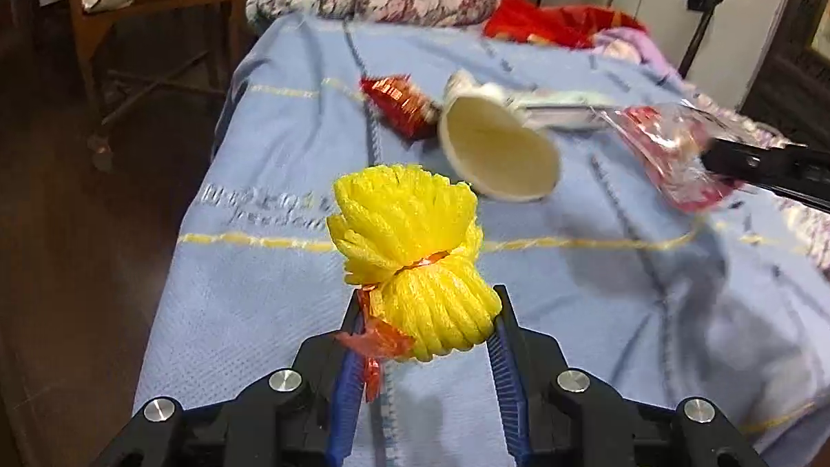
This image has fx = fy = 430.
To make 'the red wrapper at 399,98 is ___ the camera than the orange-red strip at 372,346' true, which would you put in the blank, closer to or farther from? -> farther from
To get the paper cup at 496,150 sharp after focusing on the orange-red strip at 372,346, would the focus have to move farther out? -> yes
